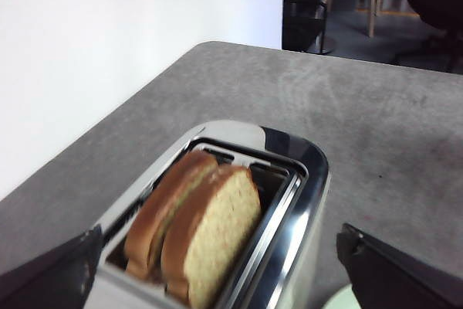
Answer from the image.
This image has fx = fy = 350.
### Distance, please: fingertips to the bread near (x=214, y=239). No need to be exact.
The gap is 11 centimeters.

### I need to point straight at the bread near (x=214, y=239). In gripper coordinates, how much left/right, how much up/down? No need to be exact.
Go 1 centimeter left and 6 centimeters down.

